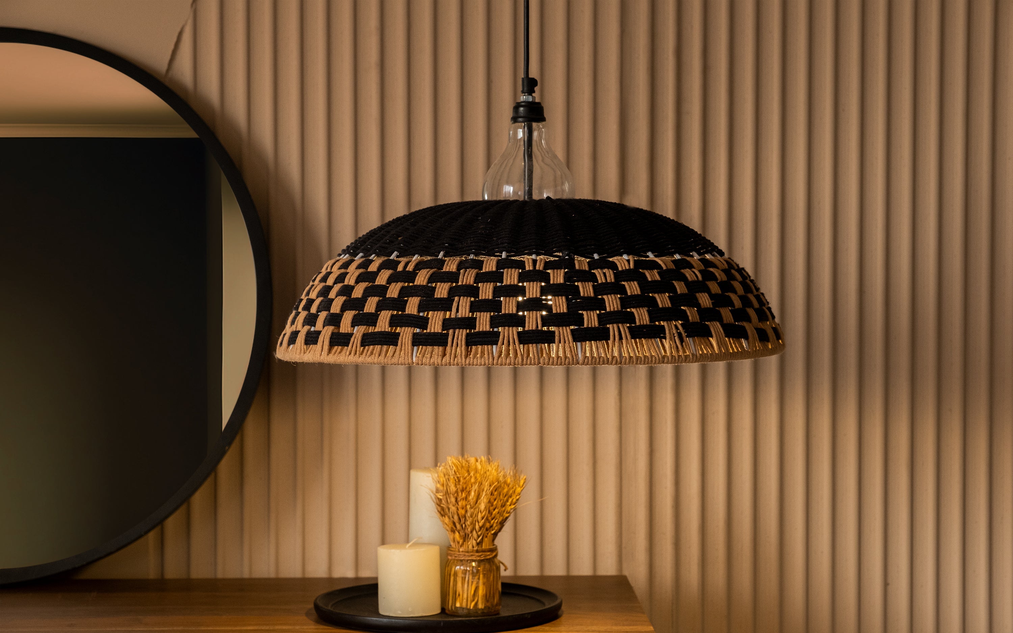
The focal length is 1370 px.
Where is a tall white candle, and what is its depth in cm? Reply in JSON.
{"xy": [425, 513], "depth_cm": 170.3}
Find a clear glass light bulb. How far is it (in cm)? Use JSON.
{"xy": [541, 170], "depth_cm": 133.9}
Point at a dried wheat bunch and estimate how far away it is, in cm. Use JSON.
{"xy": [475, 499], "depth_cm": 162.2}
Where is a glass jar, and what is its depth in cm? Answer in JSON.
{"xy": [472, 581], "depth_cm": 164.2}
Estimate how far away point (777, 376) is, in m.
1.942
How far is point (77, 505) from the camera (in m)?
1.887
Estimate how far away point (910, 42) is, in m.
1.935
